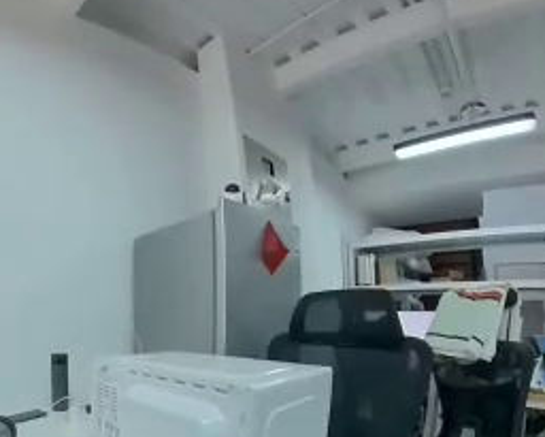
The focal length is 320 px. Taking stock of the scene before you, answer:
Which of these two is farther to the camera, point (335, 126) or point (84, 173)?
point (335, 126)

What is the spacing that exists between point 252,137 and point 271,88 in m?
0.626

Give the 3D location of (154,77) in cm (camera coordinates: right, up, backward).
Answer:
(-59.9, 84.3, -186.0)

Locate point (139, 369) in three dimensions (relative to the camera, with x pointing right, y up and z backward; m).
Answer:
(-0.238, -0.284, -0.538)

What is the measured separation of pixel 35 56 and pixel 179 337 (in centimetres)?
142.4

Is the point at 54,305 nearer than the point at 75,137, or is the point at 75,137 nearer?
the point at 54,305

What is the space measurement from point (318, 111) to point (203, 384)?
3124 millimetres

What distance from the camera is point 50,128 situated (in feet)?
3.966

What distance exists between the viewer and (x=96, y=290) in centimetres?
119.5

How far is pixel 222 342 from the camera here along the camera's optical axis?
1.017 m

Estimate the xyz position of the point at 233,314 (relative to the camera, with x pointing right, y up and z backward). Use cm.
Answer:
(-11.7, -30.9, -106.6)

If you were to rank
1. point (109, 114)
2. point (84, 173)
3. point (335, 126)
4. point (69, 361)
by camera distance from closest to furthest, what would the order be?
1. point (69, 361)
2. point (84, 173)
3. point (109, 114)
4. point (335, 126)

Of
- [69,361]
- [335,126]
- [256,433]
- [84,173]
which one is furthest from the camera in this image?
[335,126]

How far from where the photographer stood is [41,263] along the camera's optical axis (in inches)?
39.87

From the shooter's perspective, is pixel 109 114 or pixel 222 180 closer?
pixel 109 114

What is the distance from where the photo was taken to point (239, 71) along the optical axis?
7.315 feet

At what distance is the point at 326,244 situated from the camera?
333.7 cm

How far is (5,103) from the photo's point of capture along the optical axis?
1.063 metres

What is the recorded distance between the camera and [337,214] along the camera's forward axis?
3741 mm

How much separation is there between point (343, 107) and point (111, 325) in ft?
9.233

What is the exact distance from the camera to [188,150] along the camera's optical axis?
6.279ft

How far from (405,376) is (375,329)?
16.4cm

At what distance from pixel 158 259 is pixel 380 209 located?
3566 mm
